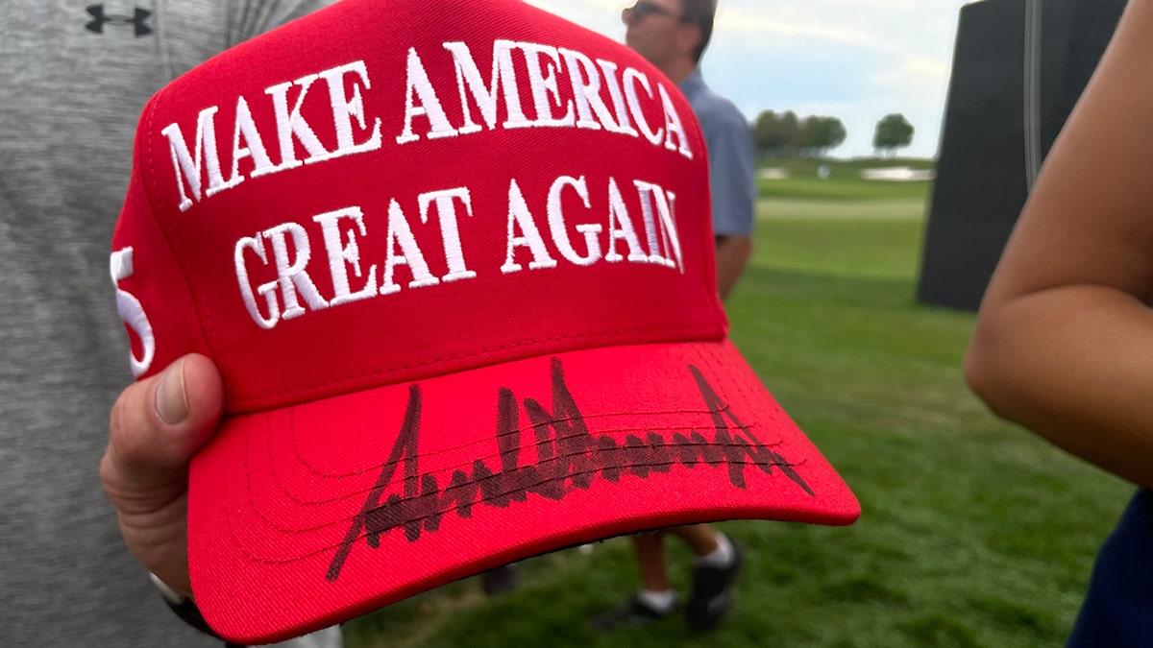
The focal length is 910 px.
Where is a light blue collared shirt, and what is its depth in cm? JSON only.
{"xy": [725, 156], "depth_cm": 207.3}
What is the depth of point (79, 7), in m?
0.86
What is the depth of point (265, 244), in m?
0.72
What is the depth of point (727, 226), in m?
2.09
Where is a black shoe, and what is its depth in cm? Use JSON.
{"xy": [713, 591], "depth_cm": 202.6}
